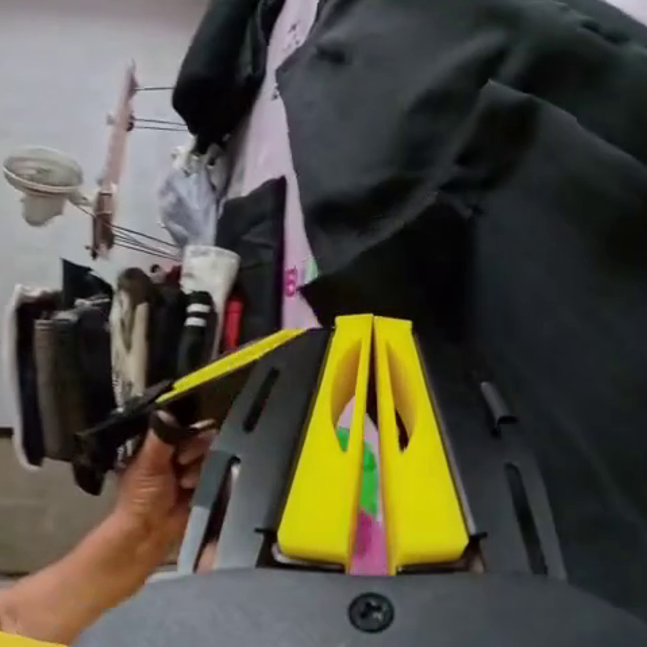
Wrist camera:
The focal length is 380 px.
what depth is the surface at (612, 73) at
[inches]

4.3 inches.

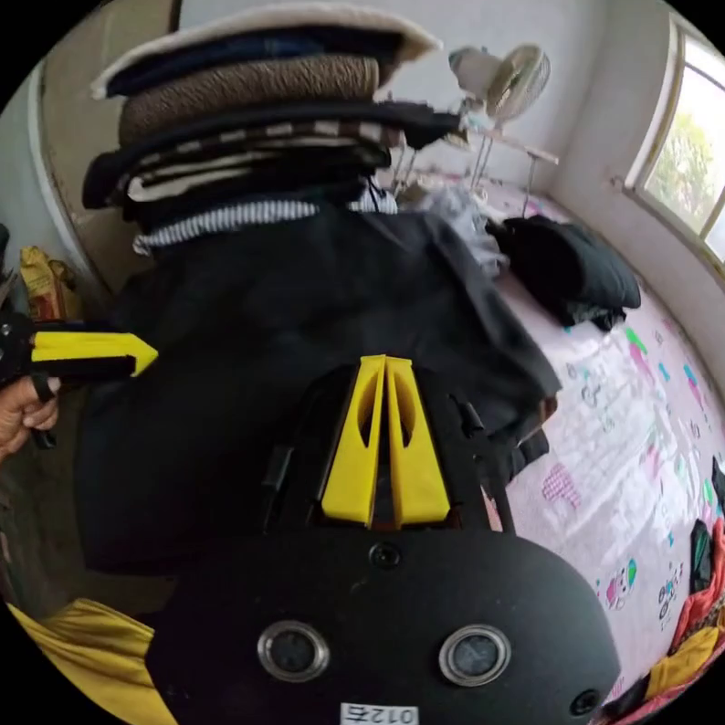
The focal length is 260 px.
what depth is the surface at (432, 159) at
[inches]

48.7 inches.

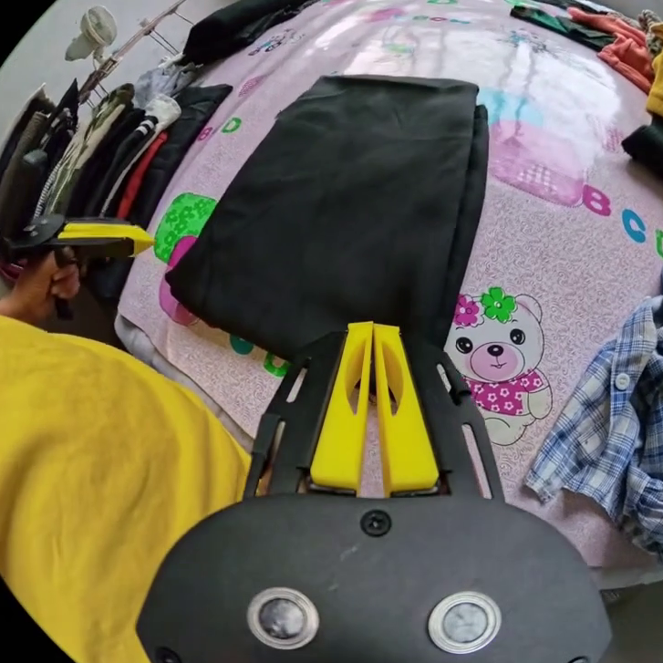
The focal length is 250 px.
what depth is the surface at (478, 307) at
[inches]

7.3 inches.

